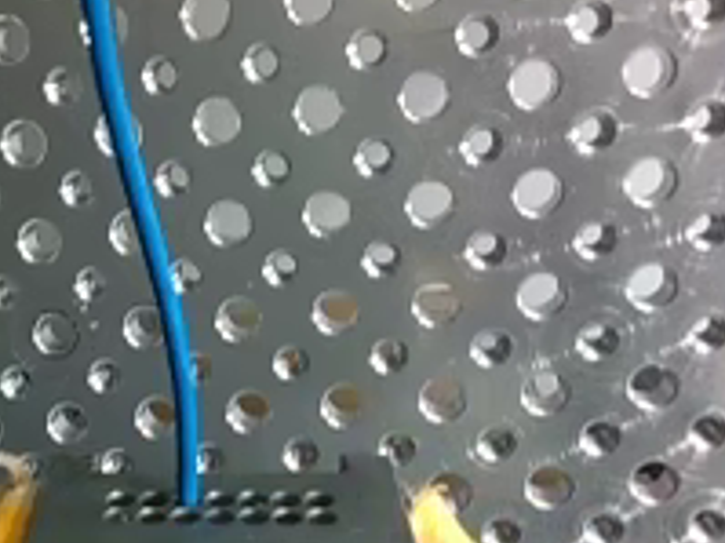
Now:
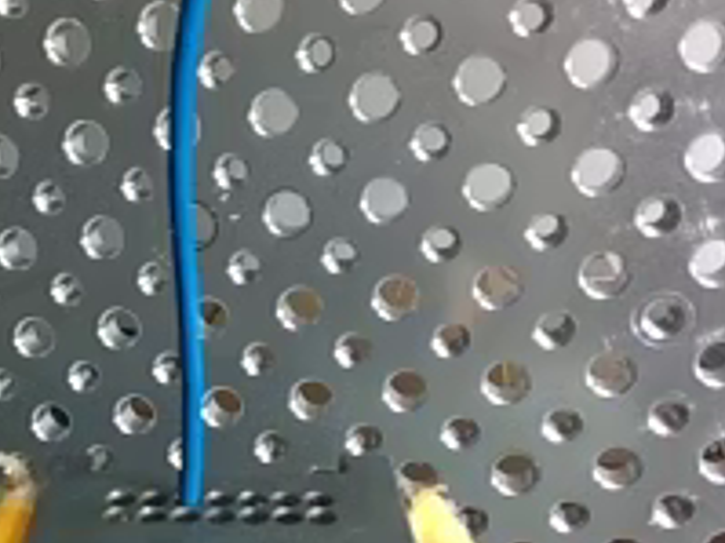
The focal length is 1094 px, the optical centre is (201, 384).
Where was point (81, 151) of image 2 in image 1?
[18, 151]
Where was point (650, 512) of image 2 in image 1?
[580, 531]
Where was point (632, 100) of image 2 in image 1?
[573, 123]
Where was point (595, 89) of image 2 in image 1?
[538, 110]
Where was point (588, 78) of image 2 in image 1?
[531, 99]
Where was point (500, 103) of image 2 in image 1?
[444, 121]
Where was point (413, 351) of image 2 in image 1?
[351, 366]
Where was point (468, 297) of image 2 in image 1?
[407, 313]
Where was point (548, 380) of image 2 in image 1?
[484, 398]
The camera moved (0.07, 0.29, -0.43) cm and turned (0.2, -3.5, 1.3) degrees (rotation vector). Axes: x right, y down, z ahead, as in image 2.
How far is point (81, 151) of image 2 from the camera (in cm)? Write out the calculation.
In image 1: (18, 151)
Lens distortion: small
Corrected for the turn = (18, 151) rotated by (-0.2, 3.5, -1.3) degrees = (81, 160)
Disparity in y = 160 - 151 = 9 px, too small to triangulate
Depth: about 23.1 cm
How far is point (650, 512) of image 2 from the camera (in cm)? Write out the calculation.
In image 1: (580, 531)
Lens distortion: small
Corrected for the turn = (580, 531) rotated by (-0.2, 3.5, -1.3) degrees = (660, 529)
Disparity in y = 529 - 512 = 17 px
Pixels from centre = 529 - 384 = 145 px
Depth = (focal length * move down - pixels from centre * move ahead) / disparity = (1094 * 0.29 - 145 * (-0.43)) / 17 = (317.26 - (-62.35)) / 17 = 379.61 / 17 = 22.3 cm
